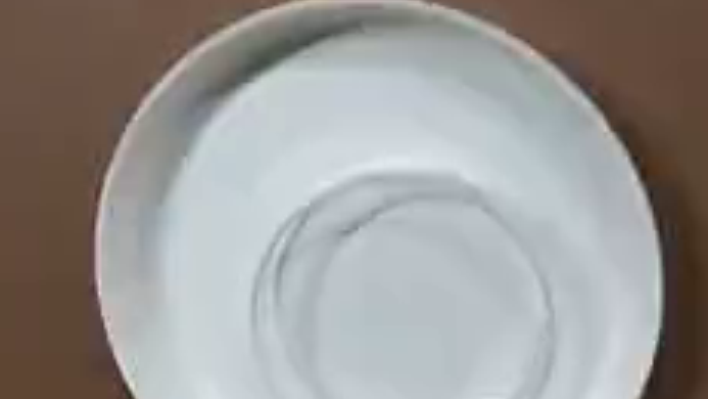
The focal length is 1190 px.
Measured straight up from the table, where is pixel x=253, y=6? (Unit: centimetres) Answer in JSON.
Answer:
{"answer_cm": 0.0}
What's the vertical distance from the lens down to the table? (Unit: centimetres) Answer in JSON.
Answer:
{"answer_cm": 37.5}
